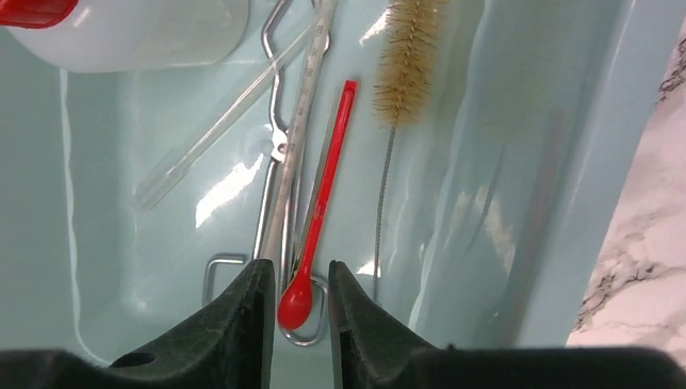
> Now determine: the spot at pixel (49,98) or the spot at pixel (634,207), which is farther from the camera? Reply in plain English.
Between the spot at pixel (49,98) and the spot at pixel (634,207), the greater distance from the camera belongs to the spot at pixel (634,207).
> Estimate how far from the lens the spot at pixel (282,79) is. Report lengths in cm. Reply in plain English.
Seen from the camera, the spot at pixel (282,79) lies at a depth of 23.6 cm.
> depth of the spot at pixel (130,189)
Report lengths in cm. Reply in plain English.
The distance from the camera to the spot at pixel (130,189) comes out to 25.9 cm.
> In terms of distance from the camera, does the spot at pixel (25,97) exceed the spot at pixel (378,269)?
no
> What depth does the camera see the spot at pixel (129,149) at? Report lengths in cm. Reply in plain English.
From the viewpoint of this photo, the spot at pixel (129,149) is 25.2 cm away.
